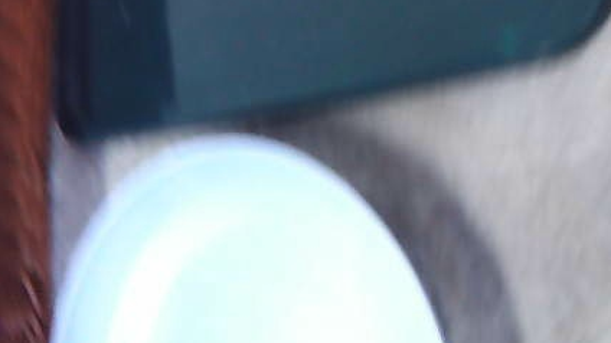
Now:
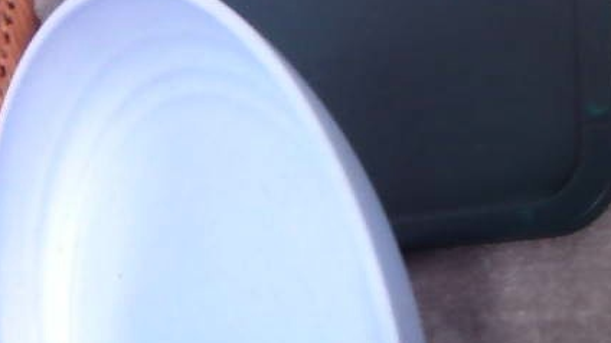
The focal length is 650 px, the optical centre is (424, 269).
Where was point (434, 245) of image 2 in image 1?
[406, 86]
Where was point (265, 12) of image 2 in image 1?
out of view
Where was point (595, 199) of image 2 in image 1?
[588, 12]
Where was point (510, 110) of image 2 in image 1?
out of view
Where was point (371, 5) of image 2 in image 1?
out of view
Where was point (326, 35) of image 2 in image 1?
out of view
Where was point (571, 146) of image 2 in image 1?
out of view
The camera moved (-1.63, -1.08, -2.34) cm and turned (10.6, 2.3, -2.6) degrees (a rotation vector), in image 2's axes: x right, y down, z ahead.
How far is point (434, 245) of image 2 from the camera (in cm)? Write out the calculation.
In image 1: (406, 86)
Lens distortion: small
Corrected for the turn = (406, 86) rotated by (-10.6, -2.3, 2.6) degrees = (386, 209)
Shift in x = 386 - 434 = -48 px
Pixels from centre = 386 - 424 = -38 px
Depth = (focal length * move right - pixels from centre * move ahead) / shift = (650 * (-1.63) - (-38) * (-2.34)) / (-48) = (-1059.5 - 88.92) / (-48) = -1148.42 / (-48) = 23.9 cm
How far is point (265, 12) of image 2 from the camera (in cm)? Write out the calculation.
In image 1: out of view, so can't triangulate
Estimated depth ~ 29.6 cm
